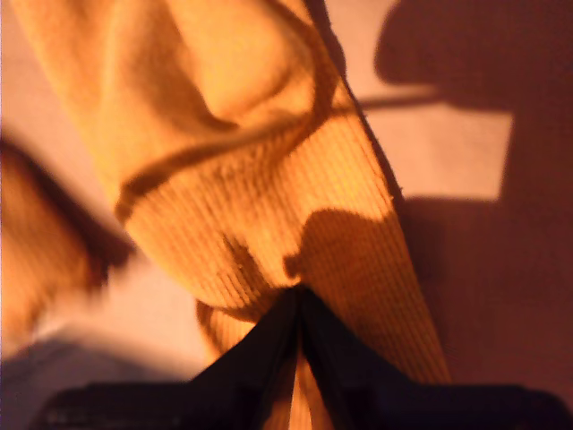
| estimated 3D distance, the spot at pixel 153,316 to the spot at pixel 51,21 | 0.101 metres. |
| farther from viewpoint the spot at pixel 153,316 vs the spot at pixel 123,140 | The spot at pixel 153,316. |
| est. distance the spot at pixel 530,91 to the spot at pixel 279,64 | 0.068 metres. |
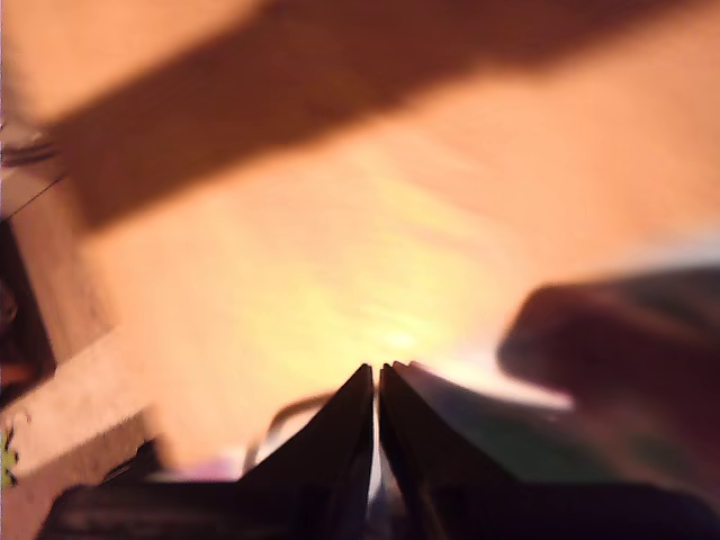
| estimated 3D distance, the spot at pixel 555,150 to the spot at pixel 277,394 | 0.105 metres. |
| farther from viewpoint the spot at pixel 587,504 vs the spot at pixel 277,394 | The spot at pixel 277,394. |
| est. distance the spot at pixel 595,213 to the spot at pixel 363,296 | 0.066 metres. |
